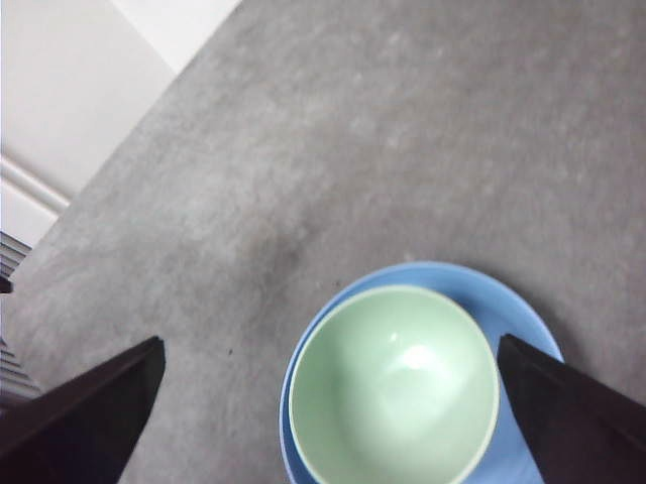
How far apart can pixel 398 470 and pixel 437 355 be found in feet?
0.269

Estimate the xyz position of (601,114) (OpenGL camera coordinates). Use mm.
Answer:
(225, 105, -380)

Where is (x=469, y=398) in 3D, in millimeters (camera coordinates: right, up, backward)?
(92, -105, -302)

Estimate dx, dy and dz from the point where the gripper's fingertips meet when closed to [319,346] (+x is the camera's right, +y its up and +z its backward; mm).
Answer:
(-9, -46, -202)

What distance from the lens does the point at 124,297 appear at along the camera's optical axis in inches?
21.70

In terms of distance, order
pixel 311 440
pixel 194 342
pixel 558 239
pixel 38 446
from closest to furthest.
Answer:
pixel 38 446 → pixel 311 440 → pixel 558 239 → pixel 194 342

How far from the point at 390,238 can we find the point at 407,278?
6.2cm

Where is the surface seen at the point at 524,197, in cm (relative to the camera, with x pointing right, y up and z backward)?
(15.8, 3.6, -37.3)

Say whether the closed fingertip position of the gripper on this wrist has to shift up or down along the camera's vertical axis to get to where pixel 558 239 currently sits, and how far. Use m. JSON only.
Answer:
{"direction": "up", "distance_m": 0.030}

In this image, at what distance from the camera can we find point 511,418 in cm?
29.4

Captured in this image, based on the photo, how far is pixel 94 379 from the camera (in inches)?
3.80

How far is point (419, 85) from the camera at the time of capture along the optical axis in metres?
0.506

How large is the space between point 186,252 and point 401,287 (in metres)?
0.319

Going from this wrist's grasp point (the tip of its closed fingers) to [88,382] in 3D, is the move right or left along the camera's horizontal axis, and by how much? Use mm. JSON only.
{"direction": "left", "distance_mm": 51}

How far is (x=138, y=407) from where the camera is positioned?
0.109 metres

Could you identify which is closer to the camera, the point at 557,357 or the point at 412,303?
the point at 557,357

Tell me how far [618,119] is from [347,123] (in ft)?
0.881

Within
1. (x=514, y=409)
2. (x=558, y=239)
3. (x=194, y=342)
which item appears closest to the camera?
(x=514, y=409)

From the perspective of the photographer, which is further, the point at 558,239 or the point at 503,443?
the point at 558,239

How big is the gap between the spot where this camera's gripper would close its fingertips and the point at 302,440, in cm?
20.1

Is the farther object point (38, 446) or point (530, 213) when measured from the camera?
point (530, 213)

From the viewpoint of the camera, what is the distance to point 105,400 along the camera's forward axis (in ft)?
0.315

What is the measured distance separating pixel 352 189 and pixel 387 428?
0.776 ft

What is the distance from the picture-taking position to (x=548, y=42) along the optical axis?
45.1cm

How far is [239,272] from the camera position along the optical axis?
18.97 inches

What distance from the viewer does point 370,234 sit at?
42.8 cm

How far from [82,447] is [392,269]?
11.47 inches
